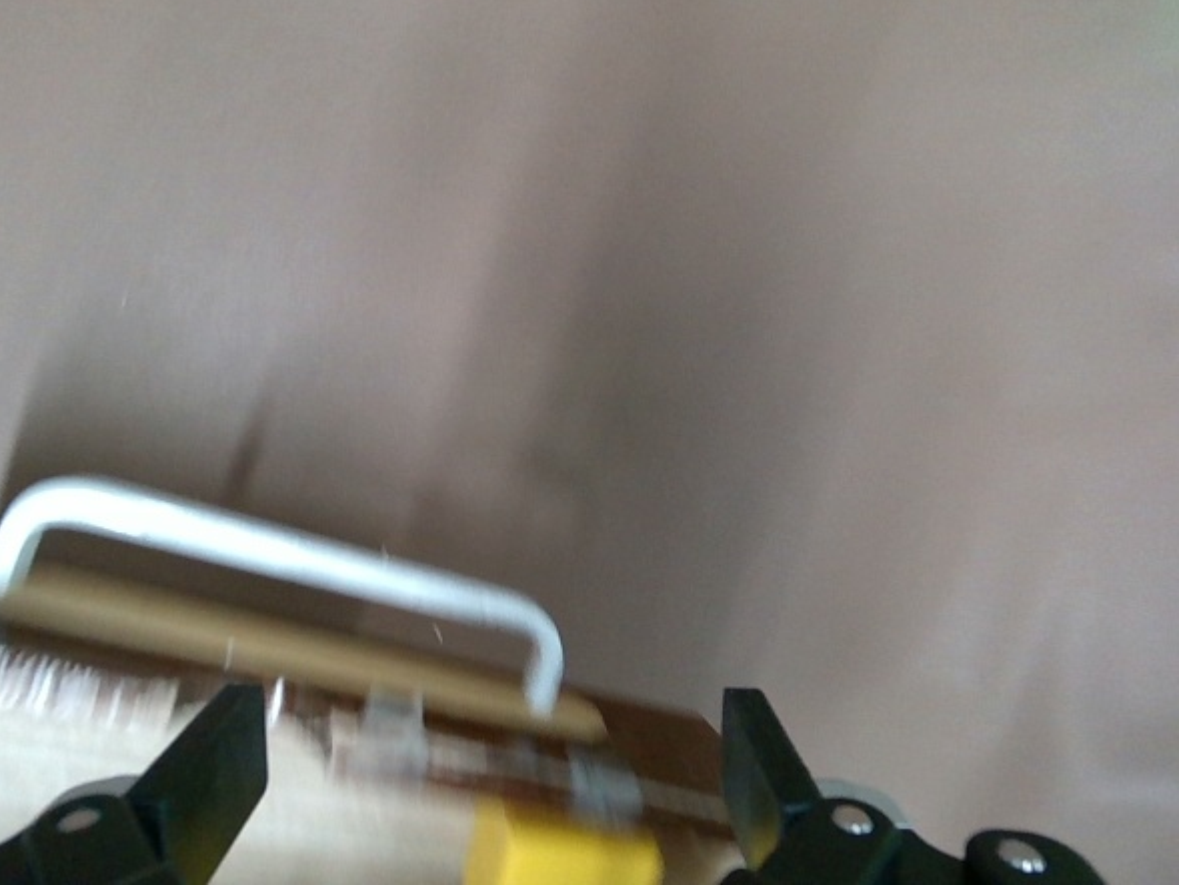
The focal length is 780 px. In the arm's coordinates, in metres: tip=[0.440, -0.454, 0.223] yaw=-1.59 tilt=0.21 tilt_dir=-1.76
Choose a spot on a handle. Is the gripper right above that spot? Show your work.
Handle: pixel (141, 515)
Going straight down, the gripper lands at: (430, 485)
Offset right in the image ~ -0.097 m
Offset up in the image ~ 0.022 m (as if seen from straight overhead; perspective puts the point's pixel below the landing spot)
Image right, in the arm's axes = (cos(yaw), sin(yaw)) = (cos(-1.59), sin(-1.59)) = (-0.019, -1.000)
Image up, in the arm's axes = (-sin(yaw), cos(yaw)) = (1.000, -0.019)
Move = offset right * image right + offset up * image up = -0.097 * (-0.019, -1.000) + 0.022 * (1.000, -0.019) = (0.024, 0.097) m
Goal = tip + move = (0.440, -0.454) + (0.024, 0.097) = (0.464, -0.357) m
Length of the move = sqrt(0.024**2 + 0.097**2) = 0.100 m
Lined up (within 0.02 m)? 0.100 >= 0.02, so no
